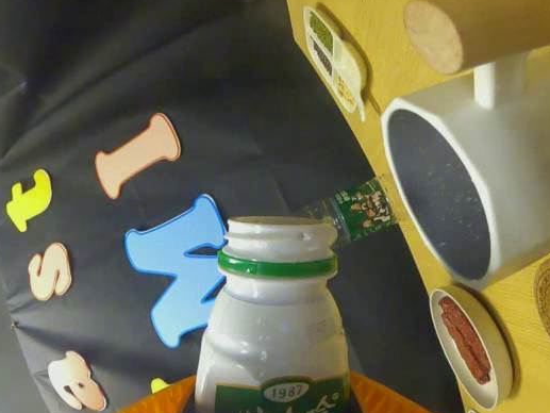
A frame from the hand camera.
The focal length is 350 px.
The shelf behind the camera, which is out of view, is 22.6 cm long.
> For the log: distance between the spot at (256, 139) and the spot at (20, 118)?
I get 860 millimeters.
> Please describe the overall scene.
A white bottle with a green band stands in the foreground, in front of a black surface decorated with colourful letter cutouts. To the right, a light wood-coloured surface holds a large white object with a dark face, along with small dishes. A clear bottle with a green label lies near the edge of the black surface.
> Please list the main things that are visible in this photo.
The photo shows a white bottle, a clear bottle with a green label, colourful letter cutouts, a divided dish, an oval dish, and a large white object with a wooden part.
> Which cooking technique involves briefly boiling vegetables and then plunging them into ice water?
Blanching
> Next: depth of the spot at (28, 147) minus depth of the spot at (256, 139).
179 millimeters.
> Along the viewing direction, how far away is the point at pixel (275, 373)?
It's 89 millimeters away.
> Distance between the spot at (28, 147) and the point at pixel (275, 373) please
1249 millimeters or so.
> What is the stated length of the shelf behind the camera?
The shelf behind the camera is stated to be 22.6 cm long.
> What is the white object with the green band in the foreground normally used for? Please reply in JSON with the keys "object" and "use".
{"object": "bottle", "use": "holding liquid"}
